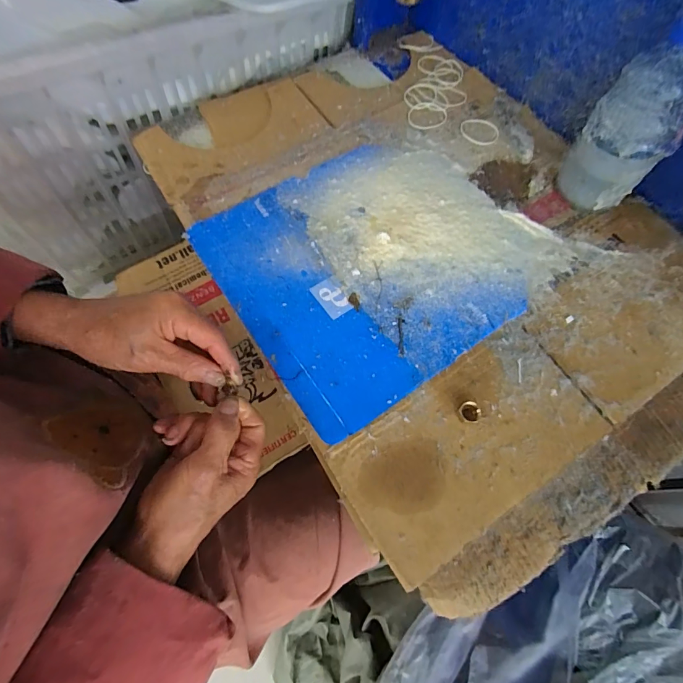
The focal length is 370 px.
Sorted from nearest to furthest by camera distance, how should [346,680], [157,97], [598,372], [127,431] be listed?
[127,431]
[598,372]
[157,97]
[346,680]

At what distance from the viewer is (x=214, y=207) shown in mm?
453

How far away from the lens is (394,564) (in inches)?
12.16

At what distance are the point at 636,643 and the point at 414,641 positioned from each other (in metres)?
0.27

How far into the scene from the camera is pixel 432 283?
406mm

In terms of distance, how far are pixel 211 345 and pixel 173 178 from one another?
0.911ft

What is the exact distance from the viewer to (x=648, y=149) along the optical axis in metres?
0.38

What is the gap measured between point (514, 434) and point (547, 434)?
30mm

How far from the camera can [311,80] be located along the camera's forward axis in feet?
1.78

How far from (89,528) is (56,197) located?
517mm

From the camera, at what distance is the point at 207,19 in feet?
1.51

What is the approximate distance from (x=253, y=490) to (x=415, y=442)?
0.20 meters

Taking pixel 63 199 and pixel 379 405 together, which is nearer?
pixel 379 405

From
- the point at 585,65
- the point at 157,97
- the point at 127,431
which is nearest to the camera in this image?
the point at 127,431

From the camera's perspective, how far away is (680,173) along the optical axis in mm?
425

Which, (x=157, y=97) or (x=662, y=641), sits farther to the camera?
(x=157, y=97)

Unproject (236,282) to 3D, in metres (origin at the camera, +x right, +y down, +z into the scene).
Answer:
(-0.115, -0.065, 0.410)

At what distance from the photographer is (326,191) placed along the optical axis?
460mm

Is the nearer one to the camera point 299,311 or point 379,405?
point 379,405

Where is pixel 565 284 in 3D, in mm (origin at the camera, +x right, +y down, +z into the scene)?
(246, -63, 414)

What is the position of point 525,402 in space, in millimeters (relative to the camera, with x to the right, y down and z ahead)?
(175, 58, 359)

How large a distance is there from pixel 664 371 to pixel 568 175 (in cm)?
24.6

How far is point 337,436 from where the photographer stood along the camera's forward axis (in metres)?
0.34
